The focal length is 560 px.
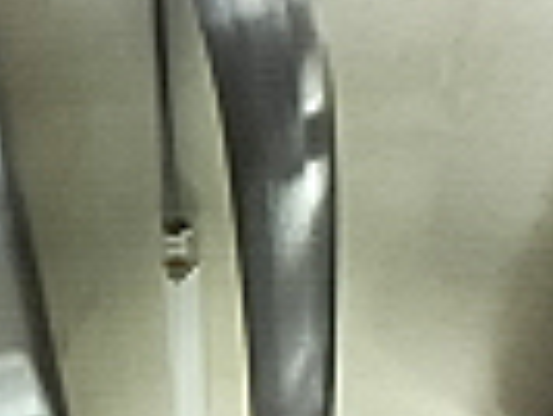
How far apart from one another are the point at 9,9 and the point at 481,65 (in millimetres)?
654

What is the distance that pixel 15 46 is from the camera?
5.78 inches

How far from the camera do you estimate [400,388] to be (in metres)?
0.980

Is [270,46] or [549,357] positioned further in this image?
[549,357]

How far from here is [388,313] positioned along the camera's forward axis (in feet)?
2.996

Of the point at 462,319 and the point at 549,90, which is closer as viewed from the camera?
the point at 549,90

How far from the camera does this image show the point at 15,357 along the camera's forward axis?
156 millimetres

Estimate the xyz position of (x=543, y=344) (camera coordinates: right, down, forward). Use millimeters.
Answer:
(381, 197, 827)

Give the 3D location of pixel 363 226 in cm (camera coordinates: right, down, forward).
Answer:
(13.0, 2.8, 86.1)

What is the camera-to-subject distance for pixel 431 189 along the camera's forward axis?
2.597 ft

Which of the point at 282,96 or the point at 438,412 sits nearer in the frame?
the point at 282,96

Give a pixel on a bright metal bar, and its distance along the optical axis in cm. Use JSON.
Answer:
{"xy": [282, 239], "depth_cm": 18.8}

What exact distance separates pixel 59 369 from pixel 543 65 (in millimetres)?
664

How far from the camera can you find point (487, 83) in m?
0.707

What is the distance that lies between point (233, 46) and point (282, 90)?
0.064 ft

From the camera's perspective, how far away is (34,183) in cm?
15.6

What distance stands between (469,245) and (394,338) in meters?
0.220

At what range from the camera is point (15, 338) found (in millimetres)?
155
